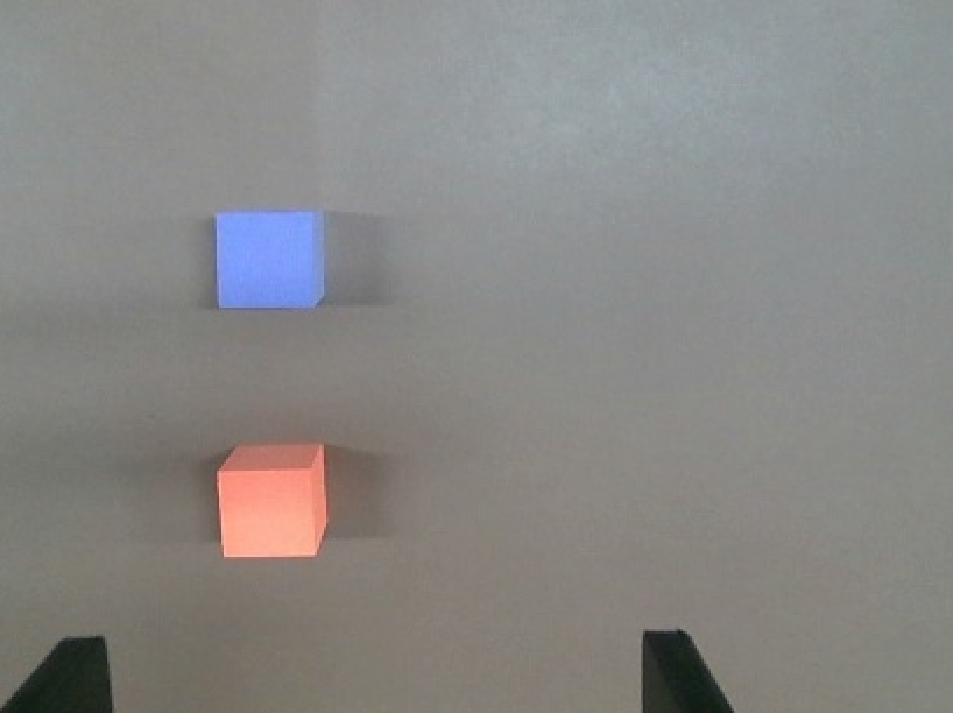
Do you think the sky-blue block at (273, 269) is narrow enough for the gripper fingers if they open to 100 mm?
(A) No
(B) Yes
B
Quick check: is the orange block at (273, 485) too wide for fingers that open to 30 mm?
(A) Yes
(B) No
A
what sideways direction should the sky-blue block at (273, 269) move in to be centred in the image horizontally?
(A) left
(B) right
B
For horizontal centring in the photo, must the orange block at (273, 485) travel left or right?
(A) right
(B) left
A
